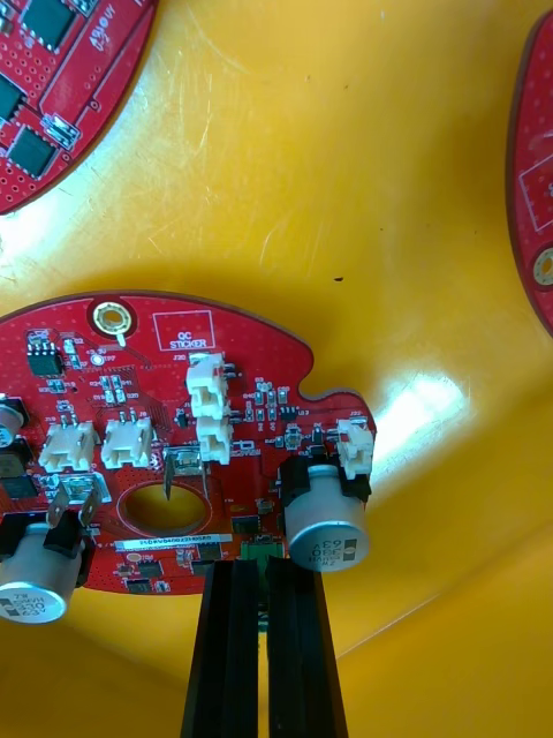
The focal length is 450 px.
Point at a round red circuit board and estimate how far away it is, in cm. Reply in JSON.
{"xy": [530, 136], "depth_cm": 6.3}
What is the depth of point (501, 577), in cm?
12.1
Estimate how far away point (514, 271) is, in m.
0.09
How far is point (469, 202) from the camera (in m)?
0.08
